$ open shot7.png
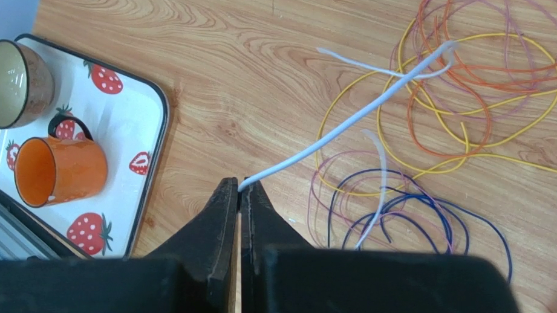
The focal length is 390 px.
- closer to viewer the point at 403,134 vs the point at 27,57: the point at 403,134
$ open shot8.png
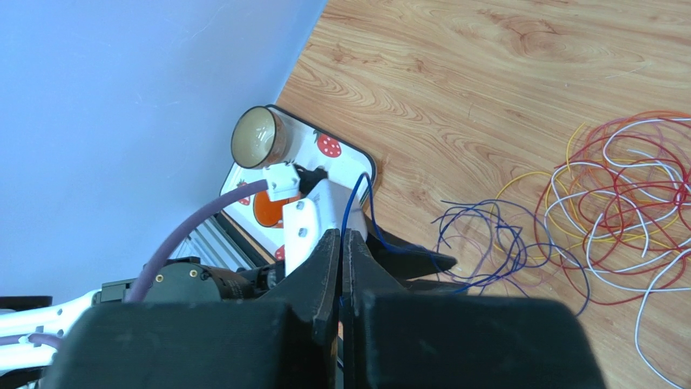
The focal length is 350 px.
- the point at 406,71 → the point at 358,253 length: 559 millimeters
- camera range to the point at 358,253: 108 millimeters
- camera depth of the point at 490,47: 530 millimeters
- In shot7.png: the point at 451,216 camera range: 366 millimeters
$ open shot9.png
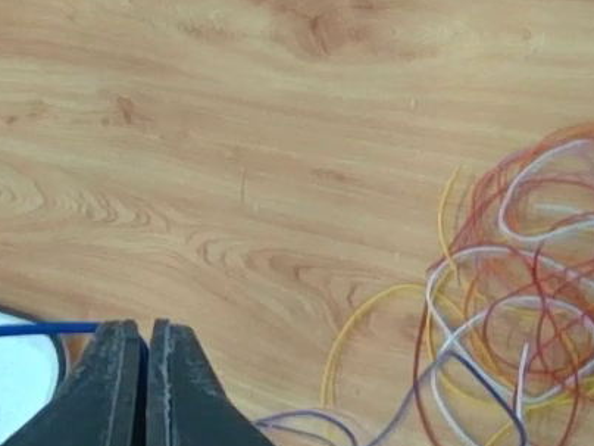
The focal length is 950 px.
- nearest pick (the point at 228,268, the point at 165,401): the point at 165,401
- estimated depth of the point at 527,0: 628 millimeters
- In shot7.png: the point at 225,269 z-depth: 71 millimeters
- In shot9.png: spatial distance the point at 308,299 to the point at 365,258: 45 millimeters
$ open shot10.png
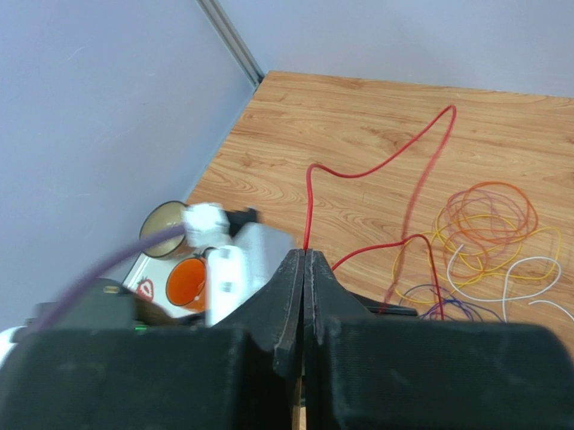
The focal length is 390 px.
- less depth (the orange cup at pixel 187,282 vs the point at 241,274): the point at 241,274
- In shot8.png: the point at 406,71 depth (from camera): 606 millimeters
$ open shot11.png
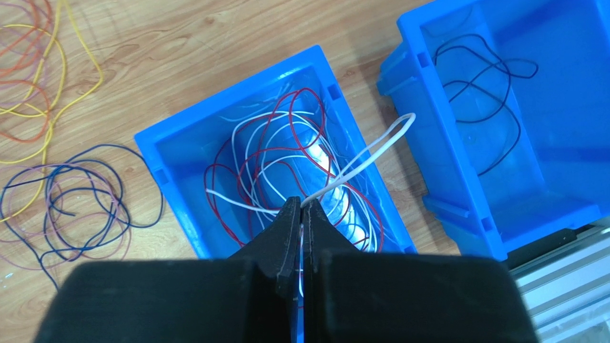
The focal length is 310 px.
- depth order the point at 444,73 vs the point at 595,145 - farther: the point at 444,73
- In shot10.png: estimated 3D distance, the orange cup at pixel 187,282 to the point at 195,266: 33 millimeters
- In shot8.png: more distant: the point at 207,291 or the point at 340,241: the point at 207,291
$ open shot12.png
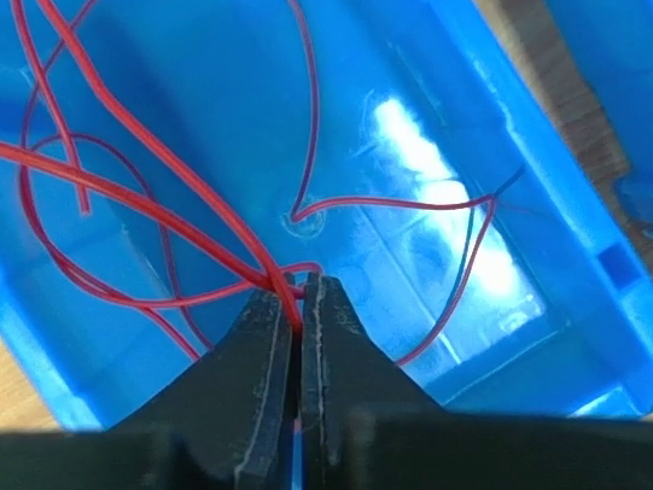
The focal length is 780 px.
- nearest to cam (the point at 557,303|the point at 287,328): the point at 287,328
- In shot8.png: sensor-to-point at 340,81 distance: 687 millimeters
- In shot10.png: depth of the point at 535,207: 580 millimeters
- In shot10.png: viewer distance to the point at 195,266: 710 millimeters
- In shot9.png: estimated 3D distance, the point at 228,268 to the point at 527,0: 257 millimeters
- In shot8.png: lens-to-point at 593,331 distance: 403 millimeters
